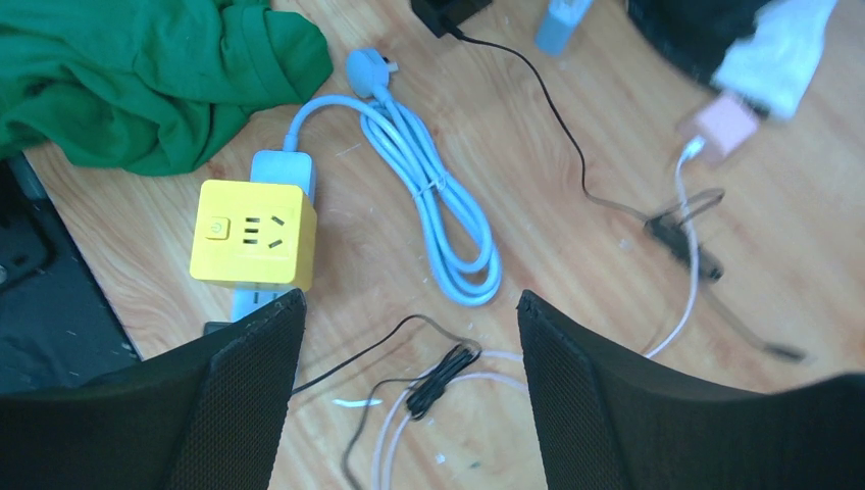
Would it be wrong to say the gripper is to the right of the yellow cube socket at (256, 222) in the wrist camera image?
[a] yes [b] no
b
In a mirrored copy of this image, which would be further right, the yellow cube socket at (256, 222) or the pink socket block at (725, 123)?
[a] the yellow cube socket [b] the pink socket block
a
